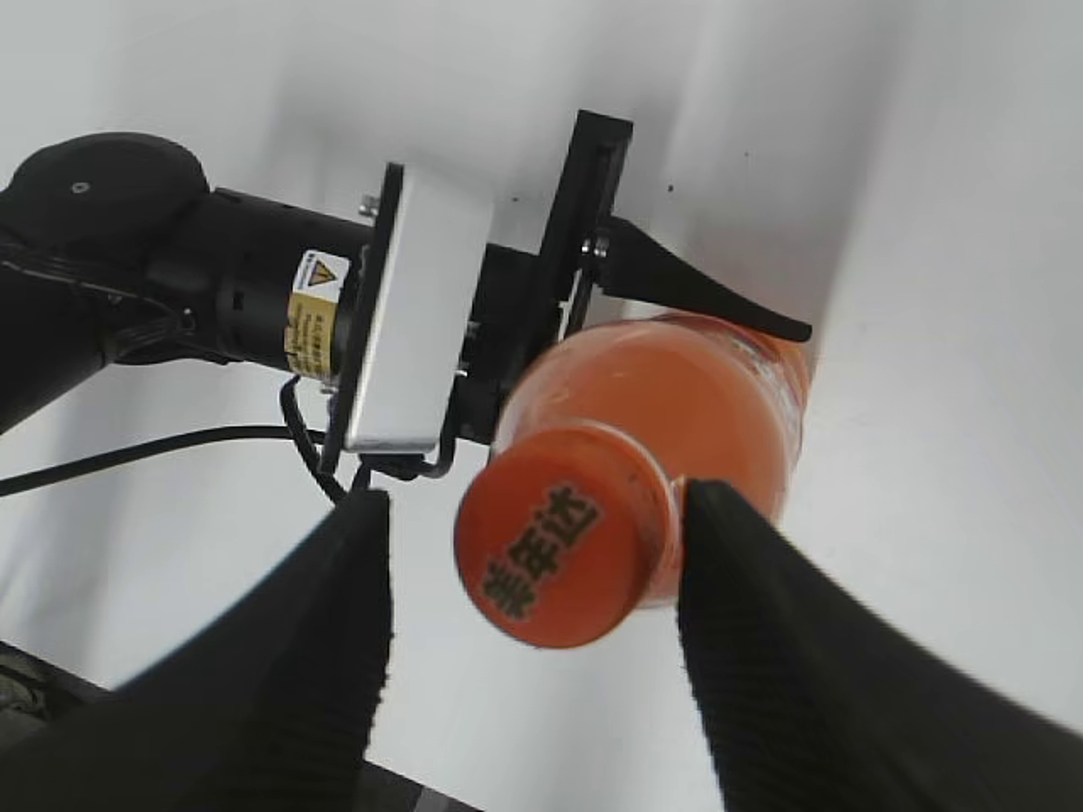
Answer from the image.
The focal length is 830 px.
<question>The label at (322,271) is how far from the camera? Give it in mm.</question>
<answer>314 millimetres</answer>
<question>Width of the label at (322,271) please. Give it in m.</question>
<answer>0.017 metres</answer>
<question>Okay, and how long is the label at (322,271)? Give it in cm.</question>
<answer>5.1 centimetres</answer>
